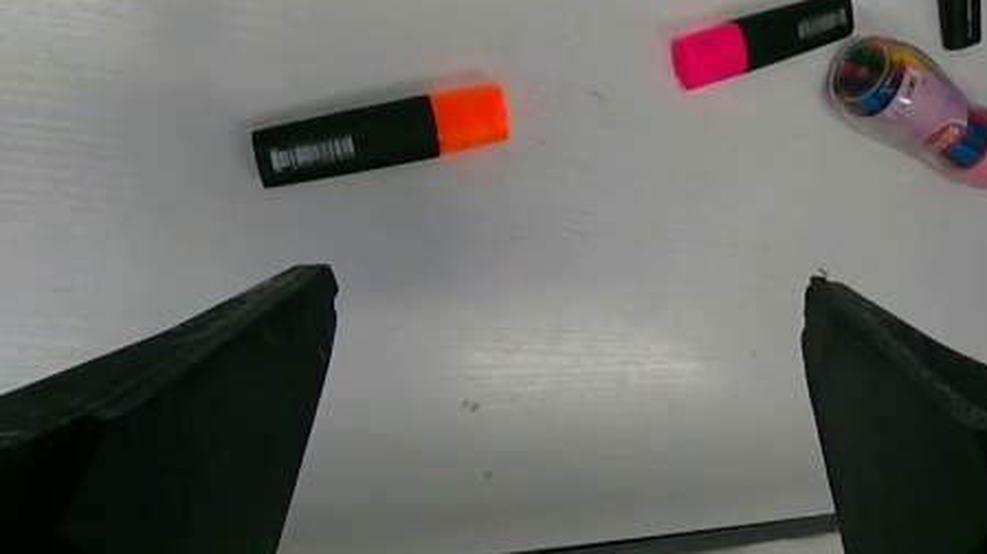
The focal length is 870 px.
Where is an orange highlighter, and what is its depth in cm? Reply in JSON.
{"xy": [462, 119], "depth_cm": 36.8}
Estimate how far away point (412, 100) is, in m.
0.362
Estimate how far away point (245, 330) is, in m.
0.114
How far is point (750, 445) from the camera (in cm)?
49.8
